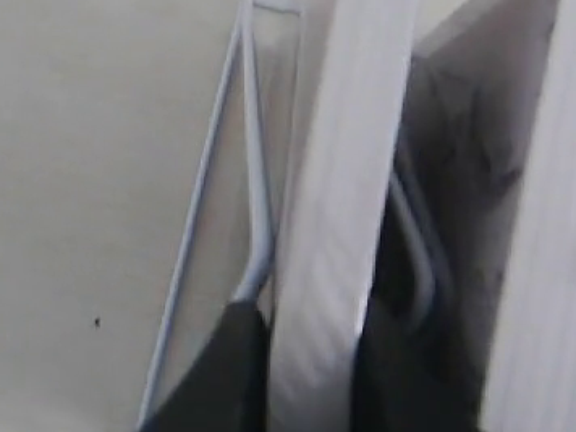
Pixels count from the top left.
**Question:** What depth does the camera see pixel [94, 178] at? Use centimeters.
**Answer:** 30.5 centimeters

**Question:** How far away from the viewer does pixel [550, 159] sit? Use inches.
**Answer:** 4.3 inches

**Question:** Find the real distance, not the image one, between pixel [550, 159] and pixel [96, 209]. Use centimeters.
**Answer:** 22.3 centimeters

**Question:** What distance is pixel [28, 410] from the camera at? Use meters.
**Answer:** 0.301 meters

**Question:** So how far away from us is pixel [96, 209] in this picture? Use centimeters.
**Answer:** 30.5 centimeters

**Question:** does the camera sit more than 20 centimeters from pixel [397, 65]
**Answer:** no

